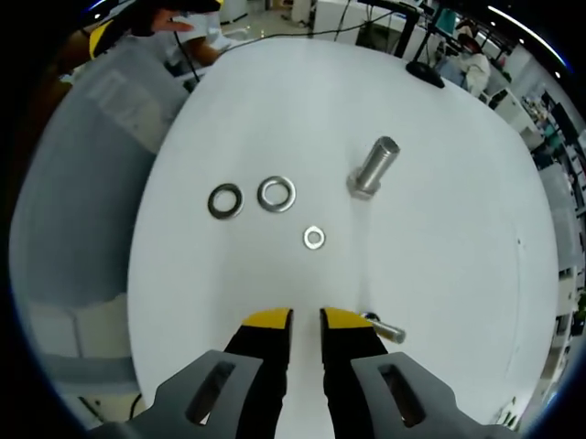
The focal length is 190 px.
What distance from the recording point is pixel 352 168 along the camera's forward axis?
18.8 centimetres

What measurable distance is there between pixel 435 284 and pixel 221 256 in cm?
20.8

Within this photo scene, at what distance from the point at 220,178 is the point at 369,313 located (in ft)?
0.605

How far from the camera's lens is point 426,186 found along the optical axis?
0.618 feet

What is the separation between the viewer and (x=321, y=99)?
0.724 ft

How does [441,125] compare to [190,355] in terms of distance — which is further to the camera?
[441,125]

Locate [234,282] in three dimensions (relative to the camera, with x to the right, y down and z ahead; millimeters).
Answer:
(-53, 49, 150)

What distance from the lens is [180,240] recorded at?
15.7 cm

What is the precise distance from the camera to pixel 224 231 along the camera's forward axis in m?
0.162

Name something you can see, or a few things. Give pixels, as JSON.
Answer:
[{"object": "small bolt", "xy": [383, 327]}]

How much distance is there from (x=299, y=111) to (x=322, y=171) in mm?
93

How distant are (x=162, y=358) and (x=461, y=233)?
1.162ft

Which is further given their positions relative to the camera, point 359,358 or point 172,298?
point 172,298

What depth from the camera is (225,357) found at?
59 millimetres

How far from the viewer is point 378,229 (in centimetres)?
17.0

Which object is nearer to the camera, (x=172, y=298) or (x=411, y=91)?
(x=172, y=298)

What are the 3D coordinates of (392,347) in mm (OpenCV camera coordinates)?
(85, 115, 136)

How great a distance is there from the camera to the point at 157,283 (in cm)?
14.3
